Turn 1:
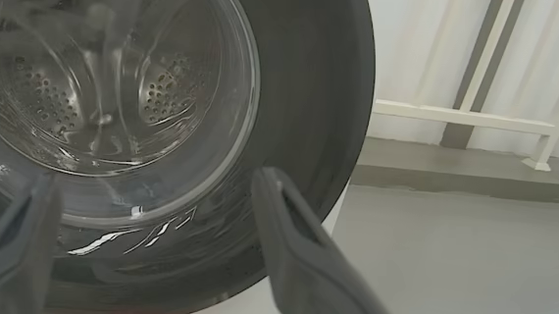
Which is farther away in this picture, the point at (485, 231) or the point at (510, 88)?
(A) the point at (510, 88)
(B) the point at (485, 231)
(A) the point at (510, 88)

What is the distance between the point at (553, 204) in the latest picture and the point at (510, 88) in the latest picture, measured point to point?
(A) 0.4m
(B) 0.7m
(A) 0.4m

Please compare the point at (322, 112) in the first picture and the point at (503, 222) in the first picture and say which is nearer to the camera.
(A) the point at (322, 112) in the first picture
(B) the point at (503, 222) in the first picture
(A) the point at (322, 112) in the first picture

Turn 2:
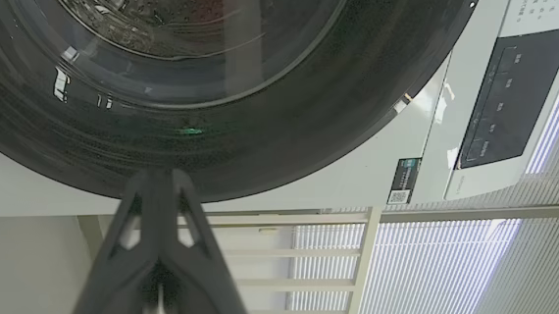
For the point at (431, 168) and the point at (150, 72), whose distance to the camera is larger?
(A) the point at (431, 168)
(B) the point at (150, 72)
(A) the point at (431, 168)

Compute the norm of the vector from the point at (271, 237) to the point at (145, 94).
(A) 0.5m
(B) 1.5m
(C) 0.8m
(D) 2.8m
(B) 1.5m

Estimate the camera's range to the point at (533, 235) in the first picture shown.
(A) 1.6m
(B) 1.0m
(A) 1.6m

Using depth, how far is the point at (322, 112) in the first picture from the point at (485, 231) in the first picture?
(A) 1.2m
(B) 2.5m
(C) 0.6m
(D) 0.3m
(A) 1.2m

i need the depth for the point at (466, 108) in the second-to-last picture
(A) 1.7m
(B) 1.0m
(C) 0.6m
(A) 1.7m

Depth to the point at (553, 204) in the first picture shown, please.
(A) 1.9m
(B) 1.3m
(A) 1.9m

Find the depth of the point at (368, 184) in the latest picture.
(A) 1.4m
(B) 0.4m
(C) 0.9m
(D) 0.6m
(D) 0.6m

